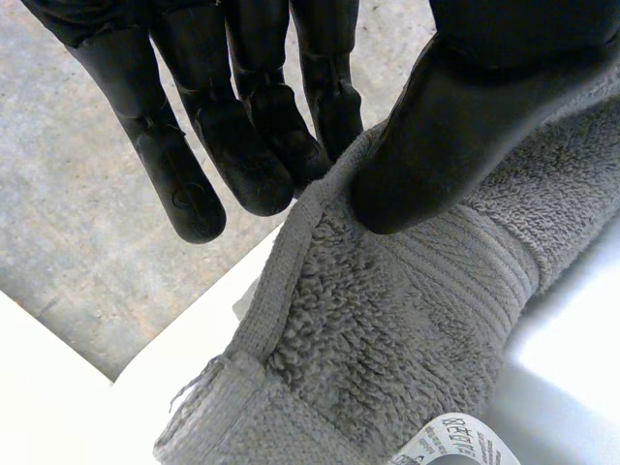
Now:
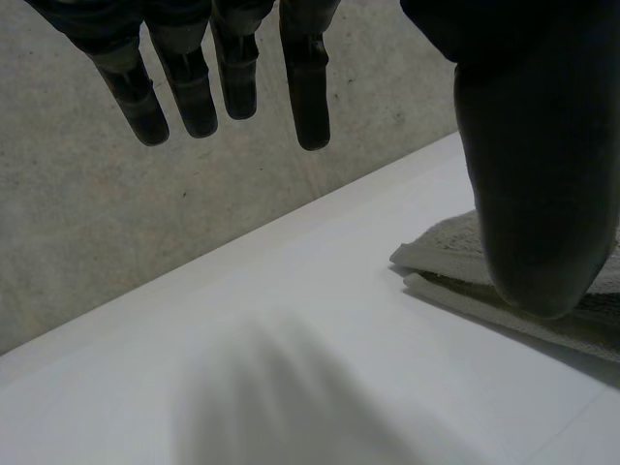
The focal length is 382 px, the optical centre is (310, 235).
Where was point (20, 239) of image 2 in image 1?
[115, 252]
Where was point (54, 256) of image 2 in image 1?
[148, 260]
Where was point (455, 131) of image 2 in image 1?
hidden
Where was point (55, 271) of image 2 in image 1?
[153, 274]
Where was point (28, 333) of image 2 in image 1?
[147, 336]
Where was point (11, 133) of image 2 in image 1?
[79, 155]
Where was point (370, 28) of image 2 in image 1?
out of view
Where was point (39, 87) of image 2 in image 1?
[90, 105]
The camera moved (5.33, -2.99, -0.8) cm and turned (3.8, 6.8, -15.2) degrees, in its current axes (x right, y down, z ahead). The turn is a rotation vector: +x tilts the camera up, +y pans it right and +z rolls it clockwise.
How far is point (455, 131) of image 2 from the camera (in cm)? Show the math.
Same point in image 1: hidden, so can't triangulate
Estimated depth: about 77.8 cm
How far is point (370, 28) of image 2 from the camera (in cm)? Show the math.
Same point in image 1: out of view, so can't triangulate
Estimated depth: about 67.3 cm
